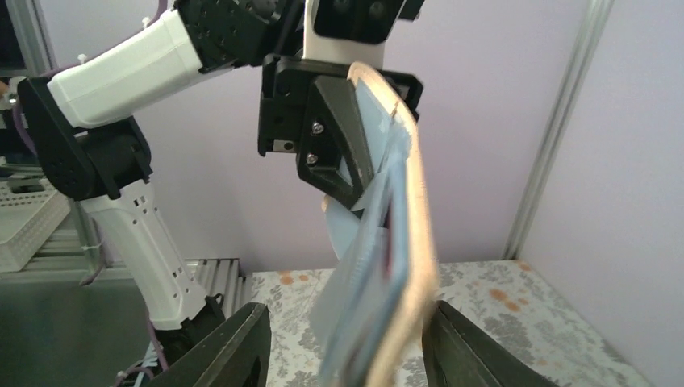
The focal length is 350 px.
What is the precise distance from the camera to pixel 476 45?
2.266ft

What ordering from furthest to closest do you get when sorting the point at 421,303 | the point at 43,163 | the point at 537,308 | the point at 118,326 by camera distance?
1. the point at 537,308
2. the point at 118,326
3. the point at 43,163
4. the point at 421,303

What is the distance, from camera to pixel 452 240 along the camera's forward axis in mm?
908

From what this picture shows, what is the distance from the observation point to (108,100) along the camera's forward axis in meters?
0.331

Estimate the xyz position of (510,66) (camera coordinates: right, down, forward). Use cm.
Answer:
(35.0, -27.3, 72.2)

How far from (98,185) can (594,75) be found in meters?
0.889

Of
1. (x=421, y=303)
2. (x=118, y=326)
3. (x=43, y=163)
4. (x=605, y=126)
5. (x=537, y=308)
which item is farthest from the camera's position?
(x=537, y=308)

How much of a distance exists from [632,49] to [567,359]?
58.7cm

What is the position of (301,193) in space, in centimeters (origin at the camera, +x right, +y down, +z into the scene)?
(-9.4, -0.8, 77.2)

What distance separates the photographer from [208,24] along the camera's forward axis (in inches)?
10.45

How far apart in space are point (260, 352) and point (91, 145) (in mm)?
379

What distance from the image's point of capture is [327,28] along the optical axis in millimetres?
190

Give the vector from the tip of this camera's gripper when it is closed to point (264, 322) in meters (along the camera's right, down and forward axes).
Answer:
(-0.023, -0.001, -0.004)

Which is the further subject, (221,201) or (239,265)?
(239,265)

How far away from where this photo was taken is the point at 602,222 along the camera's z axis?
0.699m

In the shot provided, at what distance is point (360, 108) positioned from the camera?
6.91 inches

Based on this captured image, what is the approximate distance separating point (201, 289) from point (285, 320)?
238 millimetres

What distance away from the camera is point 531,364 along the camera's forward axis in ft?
2.052

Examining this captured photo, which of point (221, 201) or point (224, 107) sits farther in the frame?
point (221, 201)

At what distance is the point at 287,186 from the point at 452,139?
383mm

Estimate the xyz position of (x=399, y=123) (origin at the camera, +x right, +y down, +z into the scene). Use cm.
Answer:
(2.2, -2.8, 13.4)

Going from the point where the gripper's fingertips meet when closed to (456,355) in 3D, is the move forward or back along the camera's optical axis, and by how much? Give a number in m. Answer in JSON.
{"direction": "back", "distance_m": 0.027}

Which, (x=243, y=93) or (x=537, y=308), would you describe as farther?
(x=537, y=308)

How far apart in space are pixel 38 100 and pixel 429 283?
41.8 centimetres

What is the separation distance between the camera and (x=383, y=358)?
0.080 m

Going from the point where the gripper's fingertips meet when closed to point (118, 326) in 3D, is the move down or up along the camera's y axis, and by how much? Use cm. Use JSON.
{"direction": "down", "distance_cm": 20.1}

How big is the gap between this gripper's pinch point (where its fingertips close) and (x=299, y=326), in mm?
614
